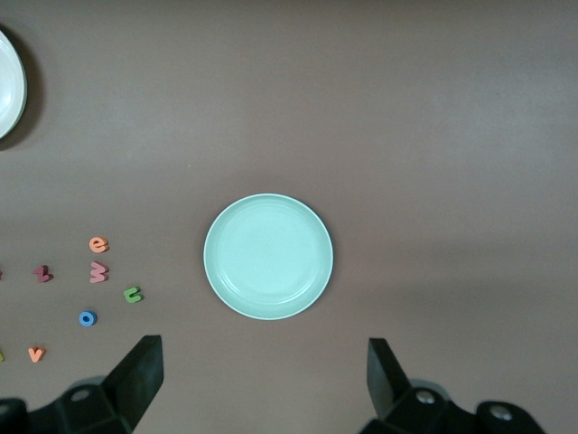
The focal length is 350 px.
- will need to grip the blue plate @ column 267, row 244, how wide is it
(Unit: centimetres)
= 19.8
